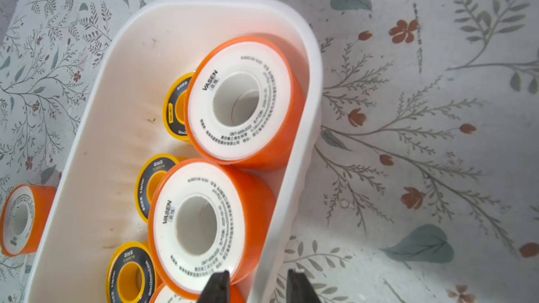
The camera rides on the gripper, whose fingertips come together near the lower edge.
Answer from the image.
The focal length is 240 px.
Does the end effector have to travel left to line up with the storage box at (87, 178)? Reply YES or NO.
YES

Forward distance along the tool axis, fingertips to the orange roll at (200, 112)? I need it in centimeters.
roughly 8.3 cm

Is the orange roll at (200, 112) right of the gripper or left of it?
left

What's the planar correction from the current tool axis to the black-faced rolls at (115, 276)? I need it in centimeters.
left by 11.7 cm; down by 8.8 cm

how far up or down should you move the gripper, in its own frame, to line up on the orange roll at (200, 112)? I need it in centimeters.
up by 3.8 cm

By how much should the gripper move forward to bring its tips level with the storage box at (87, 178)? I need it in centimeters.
roughly 9.1 cm

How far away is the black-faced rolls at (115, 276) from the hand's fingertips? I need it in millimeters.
roughly 163 mm

